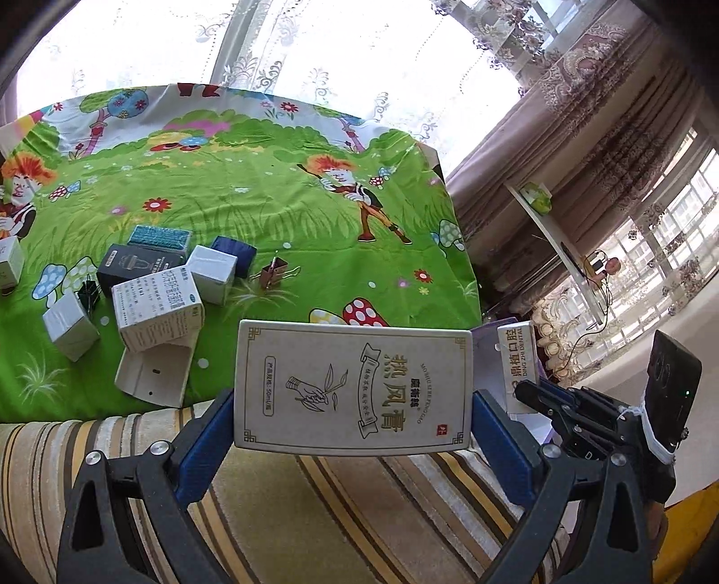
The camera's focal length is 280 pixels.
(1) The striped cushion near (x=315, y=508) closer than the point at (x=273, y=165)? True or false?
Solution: True.
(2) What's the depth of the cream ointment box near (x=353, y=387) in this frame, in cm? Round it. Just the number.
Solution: 10
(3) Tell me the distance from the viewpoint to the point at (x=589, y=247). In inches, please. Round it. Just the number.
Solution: 44
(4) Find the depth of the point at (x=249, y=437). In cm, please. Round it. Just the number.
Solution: 9
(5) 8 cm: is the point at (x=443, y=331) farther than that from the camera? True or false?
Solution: True.
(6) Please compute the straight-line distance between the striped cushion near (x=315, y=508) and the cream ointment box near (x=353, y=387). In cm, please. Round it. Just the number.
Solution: 8
